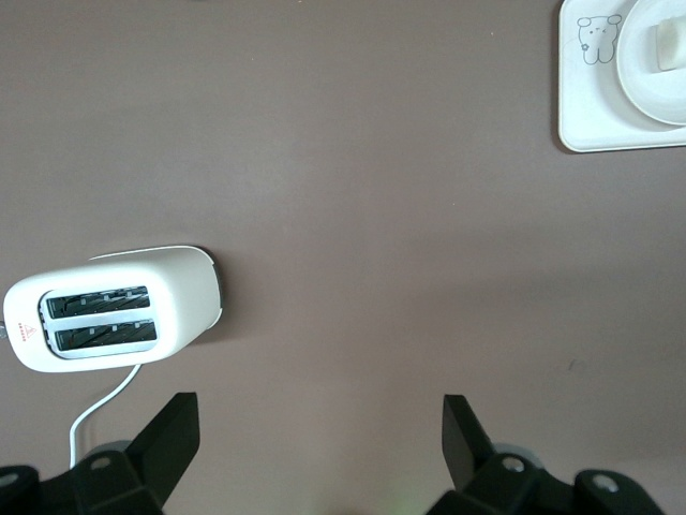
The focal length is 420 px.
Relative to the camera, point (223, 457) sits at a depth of 27.5 inches.
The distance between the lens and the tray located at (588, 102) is 23.2 inches.
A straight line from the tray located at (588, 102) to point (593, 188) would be 4.8 inches long.
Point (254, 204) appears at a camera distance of 24.9 inches.
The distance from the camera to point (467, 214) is 24.5 inches.
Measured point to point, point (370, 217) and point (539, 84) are 12.1 inches apart.
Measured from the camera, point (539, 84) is 23.3 inches away.
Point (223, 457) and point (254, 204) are 16.9 inches apart.
